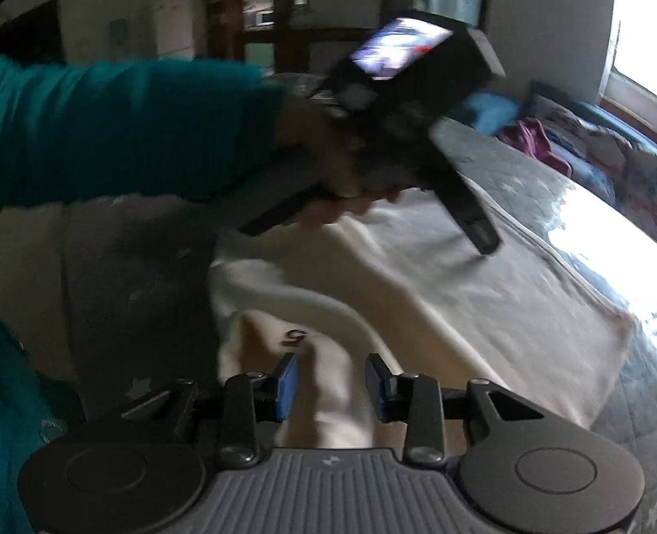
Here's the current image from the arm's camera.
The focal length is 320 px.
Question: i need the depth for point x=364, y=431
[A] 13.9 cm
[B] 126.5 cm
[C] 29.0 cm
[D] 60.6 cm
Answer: A

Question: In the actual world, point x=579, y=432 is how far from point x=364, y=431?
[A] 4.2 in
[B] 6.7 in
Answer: A

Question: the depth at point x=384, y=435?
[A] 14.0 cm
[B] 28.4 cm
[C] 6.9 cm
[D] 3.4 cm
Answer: A

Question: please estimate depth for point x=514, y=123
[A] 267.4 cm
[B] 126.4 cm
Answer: B

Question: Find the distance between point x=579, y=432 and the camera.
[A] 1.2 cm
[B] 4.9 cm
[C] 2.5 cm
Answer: B

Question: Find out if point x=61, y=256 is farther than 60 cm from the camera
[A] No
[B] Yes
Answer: A

